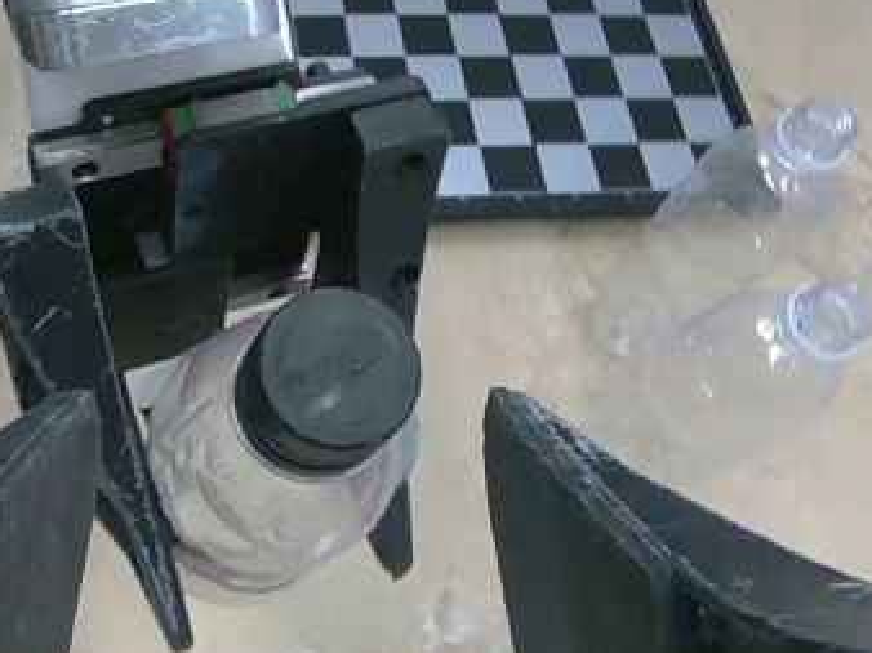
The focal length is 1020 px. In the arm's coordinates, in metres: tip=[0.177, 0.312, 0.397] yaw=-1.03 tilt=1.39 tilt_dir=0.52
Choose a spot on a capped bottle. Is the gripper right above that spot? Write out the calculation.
Capped bottle: at (267, 481)
Where the gripper would land: (248, 538)
Gap right in the image ~ 0.003 m
Gap up in the image ~ 0.007 m
Image right, in the arm's axes = (cos(yaw), sin(yaw)) = (cos(-1.03), sin(-1.03)) = (0.515, -0.857)
Image up, in the arm's axes = (-sin(yaw), cos(yaw)) = (0.857, 0.515)
Move = gap right * image right + gap up * image up = 0.003 * (0.515, -0.857) + 0.007 * (0.857, 0.515) = (0.008, 0.001) m
New position = tip + move = (0.177, 0.312) + (0.008, 0.001) = (0.185, 0.313) m
Length of the move = sqrt(0.008**2 + 0.001**2) = 0.008 m
Lined up (within 0.02 m)? 0.008 < 0.02, so yes
